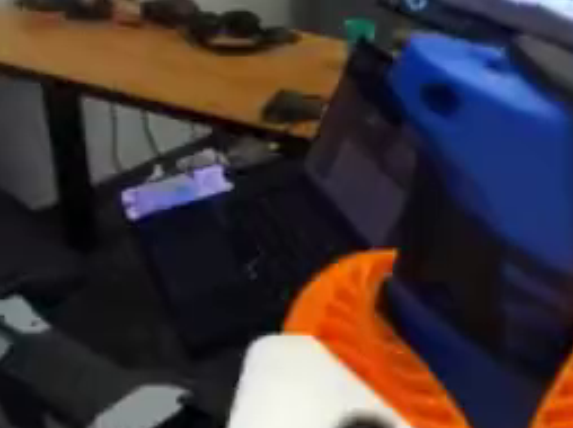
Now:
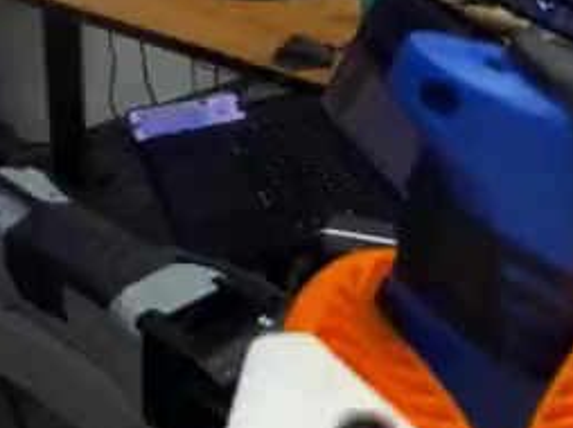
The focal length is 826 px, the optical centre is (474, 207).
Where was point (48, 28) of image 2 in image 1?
[47, 99]
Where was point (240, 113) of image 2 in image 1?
[226, 184]
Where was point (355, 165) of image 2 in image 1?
[337, 228]
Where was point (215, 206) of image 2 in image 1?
[205, 282]
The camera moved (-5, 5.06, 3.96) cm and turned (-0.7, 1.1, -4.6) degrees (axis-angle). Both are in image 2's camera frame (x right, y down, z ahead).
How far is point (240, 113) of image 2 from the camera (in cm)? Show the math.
Same point in image 1: (226, 184)
Lens distortion: small
With the camera's turn undone = (226, 184) rotated by (0.7, -1.1, 4.6) degrees = (212, 153)
Disparity in y = 153 - 113 = 40 px
Pixels from centre = 153 - 207 = -54 px
Depth = (focal length × move down - pixels from centre × move ahead) / disparity = (826 × 5.06 - (-54) × 3.96) / 40 = (4179.56 - (-213.84)) / 40 = 4393.4 / 40 = 109.8 cm
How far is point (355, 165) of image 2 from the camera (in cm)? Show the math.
Same point in image 1: (337, 228)
Lens distortion: small
With the camera's turn undone = (337, 228) rotated by (0.7, -1.1, 4.6) degrees = (320, 206)
Disparity in y = 206 - 165 = 41 px
Pixels from centre = 206 - 207 = -1 px
Depth = (focal length × move down - pixels from centre × move ahead) / disparity = (826 × 5.06 - (-1) × 3.96) / 41 = (4179.56 - (-3.96)) / 41 = 4183.52 / 41 = 102.0 cm
